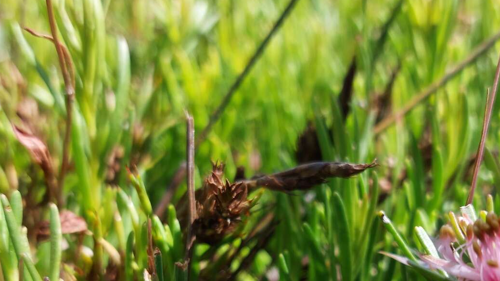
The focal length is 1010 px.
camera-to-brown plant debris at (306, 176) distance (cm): 18
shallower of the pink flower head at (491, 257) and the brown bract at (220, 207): pink flower head
